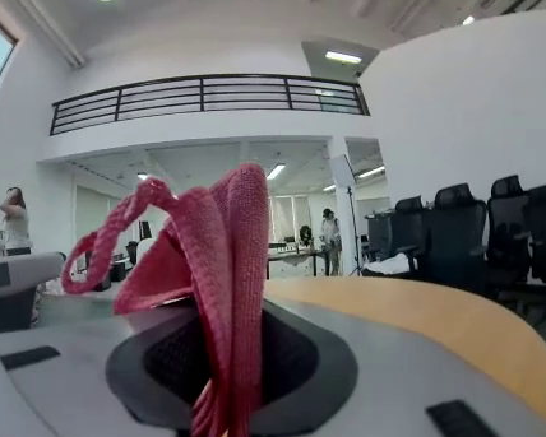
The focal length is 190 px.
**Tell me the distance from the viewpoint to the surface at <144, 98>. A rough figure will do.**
245 cm.

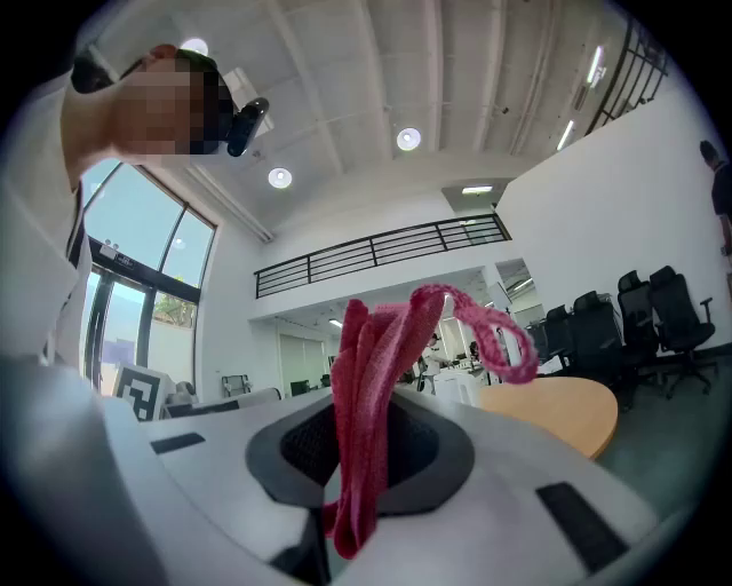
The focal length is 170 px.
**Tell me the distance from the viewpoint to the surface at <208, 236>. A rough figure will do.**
312 cm.

